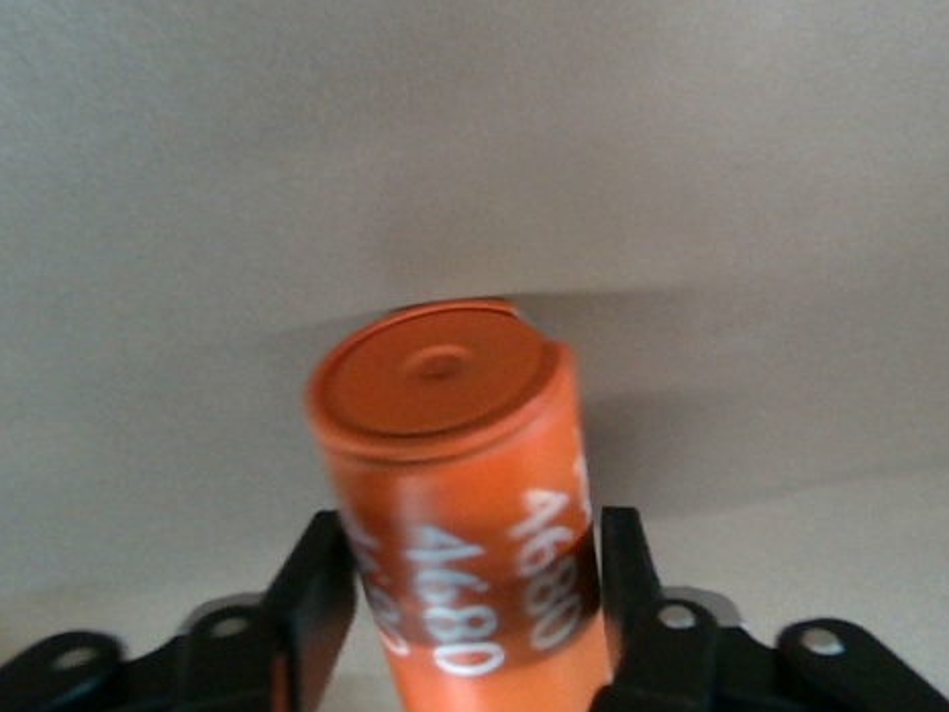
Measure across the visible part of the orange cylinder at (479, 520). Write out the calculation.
Real size ≈ 4.1 cm
Edges: (348, 536), (588, 507)
Size in the image = √((588 − 348)² + (536 − 507)²) = 242 px
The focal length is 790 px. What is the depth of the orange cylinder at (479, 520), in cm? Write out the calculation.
Distance from the camera = focal length × real size ÷ size in the image = 790 × 4.1 ÷ 242 = 13.4 cm
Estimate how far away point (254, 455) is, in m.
0.172
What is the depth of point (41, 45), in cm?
13.4
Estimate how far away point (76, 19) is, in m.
0.132
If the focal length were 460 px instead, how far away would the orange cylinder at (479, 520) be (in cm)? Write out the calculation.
Distance from the camera = focal length × real size ÷ size in the image = 460 × 4.1 ÷ 242 = 7.8 cm
